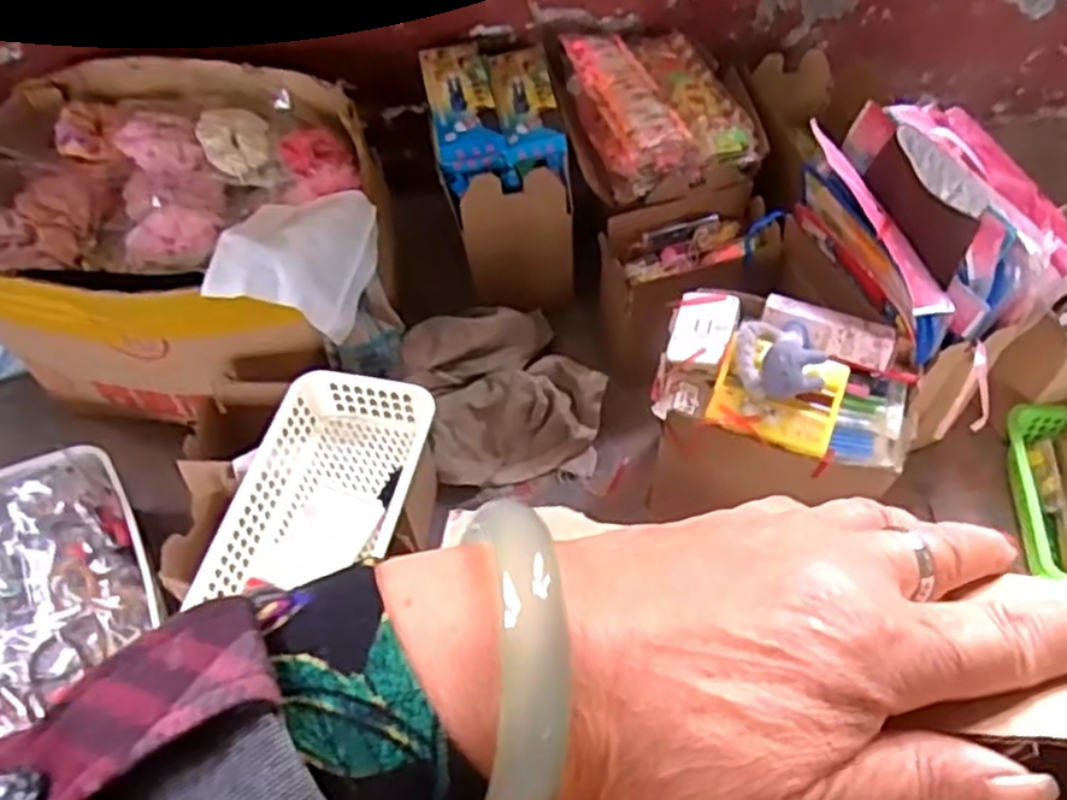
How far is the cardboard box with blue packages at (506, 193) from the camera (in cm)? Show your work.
Opposite edges: (476, 44), (526, 310)
Actual span ≈ 33.4 cm
Span in pixels = √((526 - 476)² + (310 - 44)²) = 271 px
Focal length ≈ 820 px
Distance from the camera = focal length × actual span / span in pixels = 820 × 33.4 / 271 = 101.1 cm
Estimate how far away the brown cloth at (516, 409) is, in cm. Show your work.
Opposite edges: (402, 376), (607, 377)
Actual span ≈ 24.2 cm
Span in pixels = √((607 - 402)² + (377 - 376)²) = 205 px
Distance from the camera = focal length × actual span / span in pixels = 820 × 24.2 / 205 = 96.8 cm
